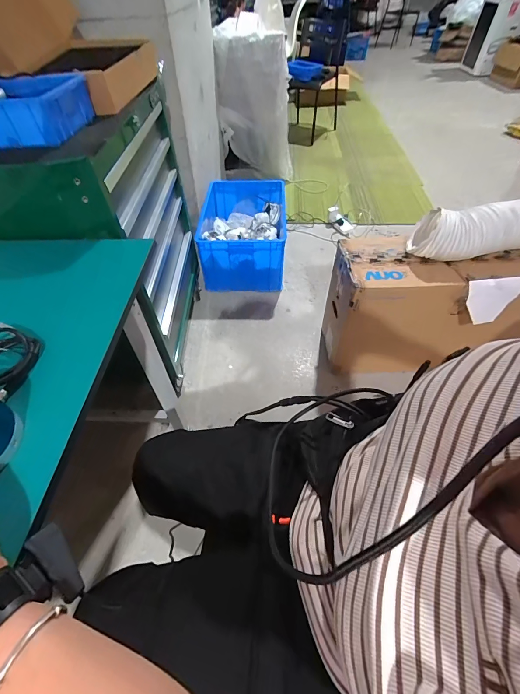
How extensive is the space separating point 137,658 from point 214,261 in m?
1.38

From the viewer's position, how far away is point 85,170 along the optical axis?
54.6 centimetres

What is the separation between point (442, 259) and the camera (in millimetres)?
992

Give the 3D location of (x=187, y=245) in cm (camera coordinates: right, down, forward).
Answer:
(-32.8, -45.9, 137.2)

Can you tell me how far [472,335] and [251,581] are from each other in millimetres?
1071

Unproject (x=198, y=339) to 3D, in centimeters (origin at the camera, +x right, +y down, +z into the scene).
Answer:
(-28.0, -4.0, 141.4)

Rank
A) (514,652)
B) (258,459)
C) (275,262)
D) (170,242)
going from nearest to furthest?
(514,652)
(258,459)
(170,242)
(275,262)

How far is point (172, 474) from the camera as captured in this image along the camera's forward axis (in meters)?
0.56

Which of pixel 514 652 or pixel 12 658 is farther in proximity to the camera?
pixel 12 658

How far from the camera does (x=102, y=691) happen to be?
22.8 centimetres

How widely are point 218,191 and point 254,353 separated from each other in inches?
39.88

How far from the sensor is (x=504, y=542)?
0.18 m

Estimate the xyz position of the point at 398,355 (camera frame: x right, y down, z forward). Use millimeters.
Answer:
(518, 27, 1232)

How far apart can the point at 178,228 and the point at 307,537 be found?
1.23 metres

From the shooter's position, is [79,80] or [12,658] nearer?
[12,658]

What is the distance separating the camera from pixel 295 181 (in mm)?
2320

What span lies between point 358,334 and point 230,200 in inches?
45.17

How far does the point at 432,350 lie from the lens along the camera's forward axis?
1206mm

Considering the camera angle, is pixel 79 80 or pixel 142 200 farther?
pixel 142 200

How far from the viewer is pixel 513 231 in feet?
3.04

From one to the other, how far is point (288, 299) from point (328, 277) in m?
0.30

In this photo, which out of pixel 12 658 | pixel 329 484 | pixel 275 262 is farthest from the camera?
pixel 275 262

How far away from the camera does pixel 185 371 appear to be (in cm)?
129.7
